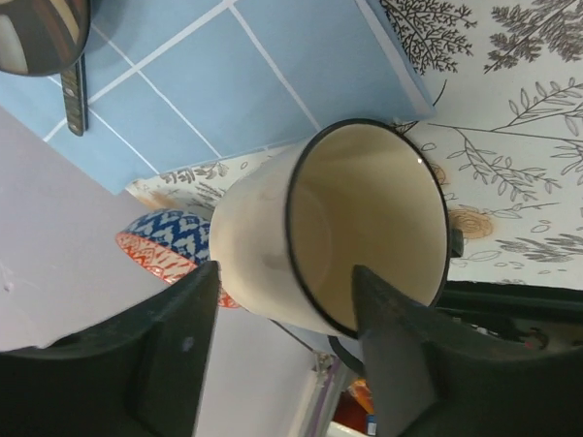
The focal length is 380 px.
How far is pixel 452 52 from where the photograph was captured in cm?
13.2

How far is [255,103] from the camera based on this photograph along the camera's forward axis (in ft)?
0.629

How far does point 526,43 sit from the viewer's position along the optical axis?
0.120 meters

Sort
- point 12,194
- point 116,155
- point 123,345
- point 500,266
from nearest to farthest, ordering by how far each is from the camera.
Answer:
point 123,345 → point 500,266 → point 116,155 → point 12,194

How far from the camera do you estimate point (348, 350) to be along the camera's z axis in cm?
29.6

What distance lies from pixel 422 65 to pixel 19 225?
1.159ft

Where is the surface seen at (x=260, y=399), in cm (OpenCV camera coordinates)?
(-4.5, 26.4, 54.7)

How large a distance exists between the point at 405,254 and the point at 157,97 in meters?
0.164

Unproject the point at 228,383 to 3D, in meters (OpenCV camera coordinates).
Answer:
(-0.085, 0.222, 0.505)

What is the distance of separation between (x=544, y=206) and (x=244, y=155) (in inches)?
6.32

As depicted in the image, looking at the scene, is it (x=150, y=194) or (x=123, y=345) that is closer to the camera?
(x=123, y=345)

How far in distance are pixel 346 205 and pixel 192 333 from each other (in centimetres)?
10.7

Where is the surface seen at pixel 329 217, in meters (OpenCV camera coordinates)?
(0.020, 0.000, 0.202)

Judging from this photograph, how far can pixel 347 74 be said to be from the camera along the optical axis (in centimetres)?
15.4

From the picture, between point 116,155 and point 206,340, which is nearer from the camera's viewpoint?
point 206,340

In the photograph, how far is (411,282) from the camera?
0.535ft

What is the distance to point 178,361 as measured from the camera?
98mm

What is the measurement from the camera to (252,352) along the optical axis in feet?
1.767

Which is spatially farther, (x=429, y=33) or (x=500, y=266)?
(x=500, y=266)

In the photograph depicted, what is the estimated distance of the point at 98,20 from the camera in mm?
188

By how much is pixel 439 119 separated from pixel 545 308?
0.166m

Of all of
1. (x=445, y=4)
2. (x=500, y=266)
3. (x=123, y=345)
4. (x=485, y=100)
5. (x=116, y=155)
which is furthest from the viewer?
(x=116, y=155)

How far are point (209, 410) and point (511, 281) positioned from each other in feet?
1.328
